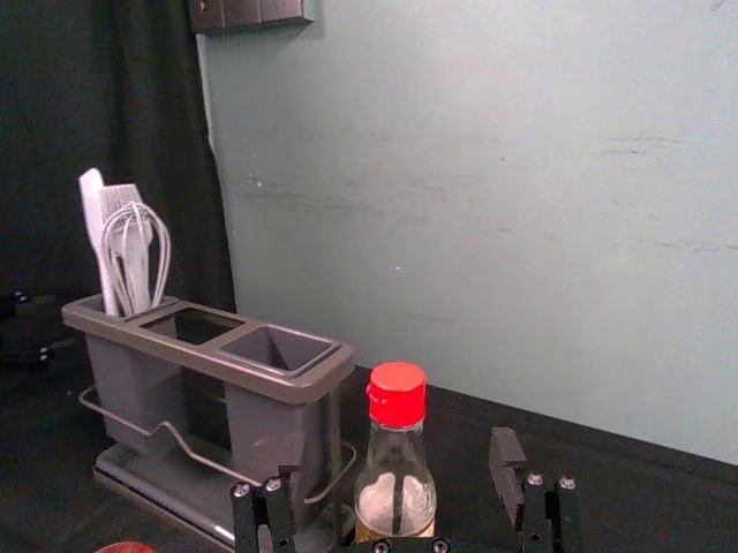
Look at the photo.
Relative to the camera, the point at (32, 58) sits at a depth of 74 centimetres.
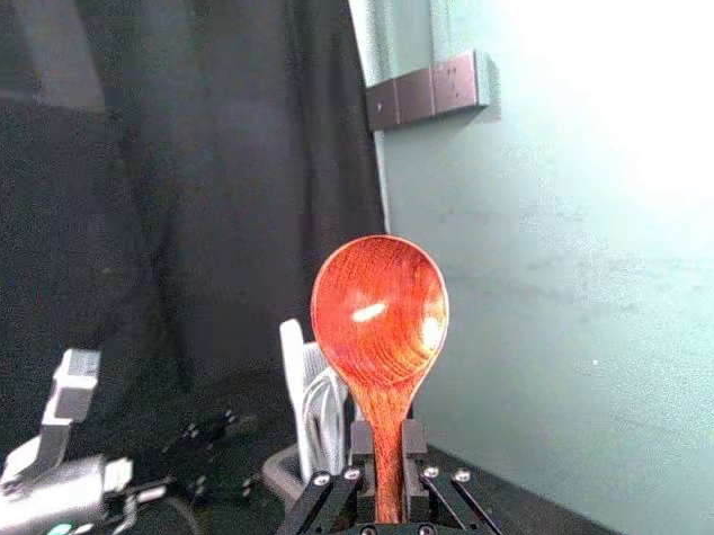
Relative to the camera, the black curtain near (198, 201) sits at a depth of 83 centimetres.
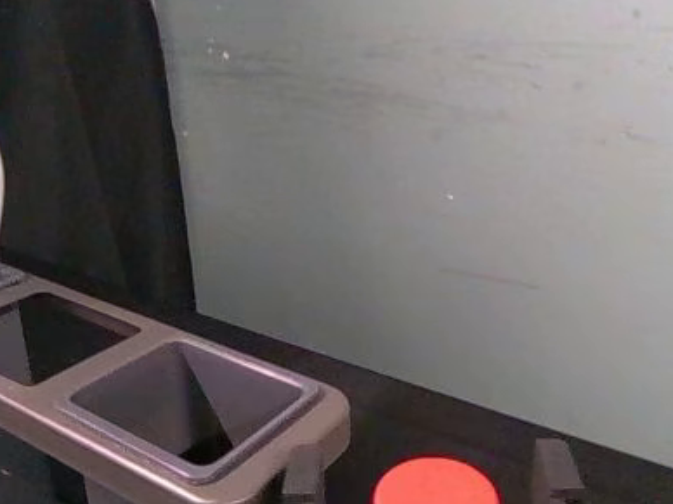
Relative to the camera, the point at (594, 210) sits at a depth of 68 centimetres.
